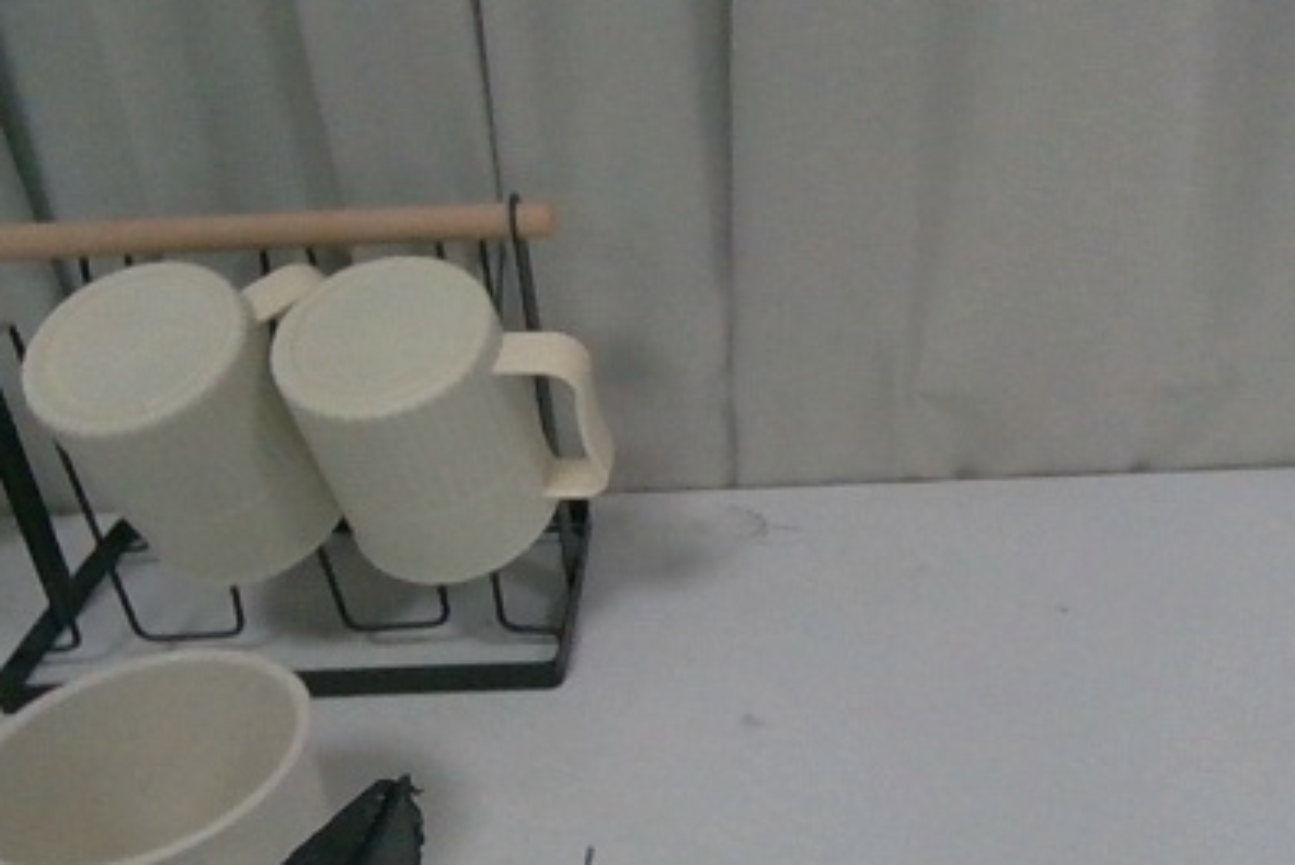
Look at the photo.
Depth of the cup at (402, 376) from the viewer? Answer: 42.0 cm
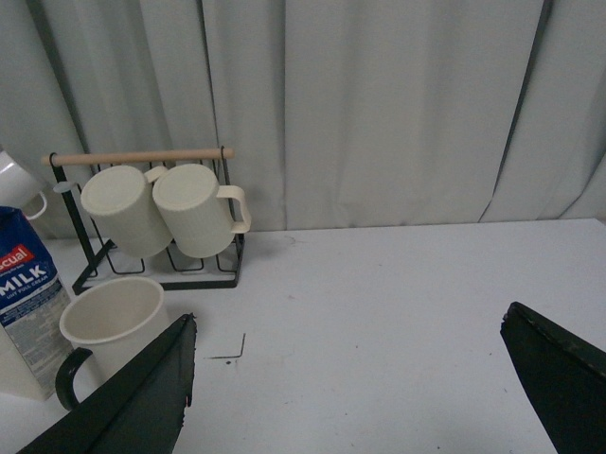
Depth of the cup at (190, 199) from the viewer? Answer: 42.0 cm
